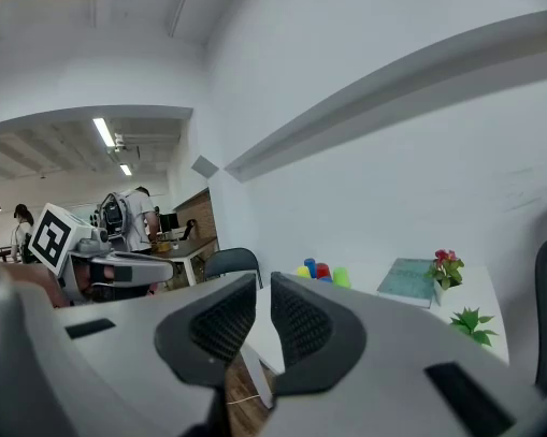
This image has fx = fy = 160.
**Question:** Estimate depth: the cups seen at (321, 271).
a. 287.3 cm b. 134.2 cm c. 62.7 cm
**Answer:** c. 62.7 cm

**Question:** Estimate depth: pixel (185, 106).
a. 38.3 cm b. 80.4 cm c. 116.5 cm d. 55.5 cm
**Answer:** c. 116.5 cm

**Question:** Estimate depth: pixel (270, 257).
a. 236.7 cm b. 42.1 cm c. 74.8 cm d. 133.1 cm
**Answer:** d. 133.1 cm

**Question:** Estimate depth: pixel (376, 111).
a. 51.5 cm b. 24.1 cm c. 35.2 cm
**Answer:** a. 51.5 cm

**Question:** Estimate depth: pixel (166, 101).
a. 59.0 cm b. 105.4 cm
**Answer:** b. 105.4 cm

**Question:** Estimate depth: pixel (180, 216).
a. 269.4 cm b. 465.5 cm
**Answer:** b. 465.5 cm

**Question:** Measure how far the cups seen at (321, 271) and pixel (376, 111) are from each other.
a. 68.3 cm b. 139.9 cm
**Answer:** a. 68.3 cm

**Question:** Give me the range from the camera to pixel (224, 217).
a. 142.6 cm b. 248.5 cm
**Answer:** a. 142.6 cm

